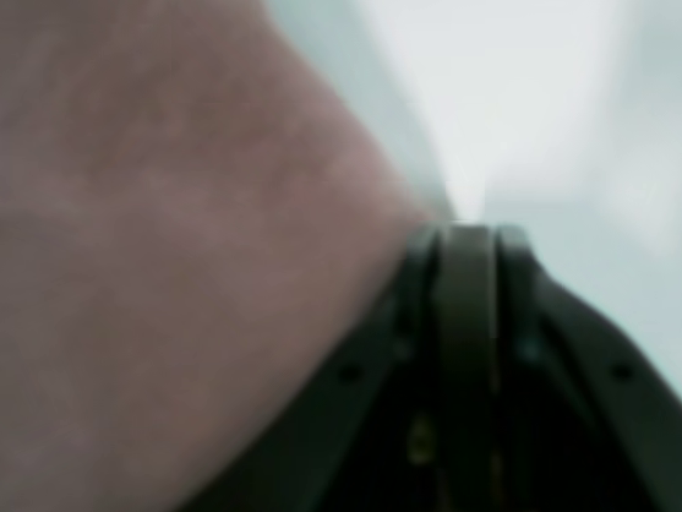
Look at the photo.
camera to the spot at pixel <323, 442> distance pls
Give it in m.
0.073 metres
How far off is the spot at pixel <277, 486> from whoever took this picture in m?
0.067 metres
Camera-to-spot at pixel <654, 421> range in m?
0.066 metres
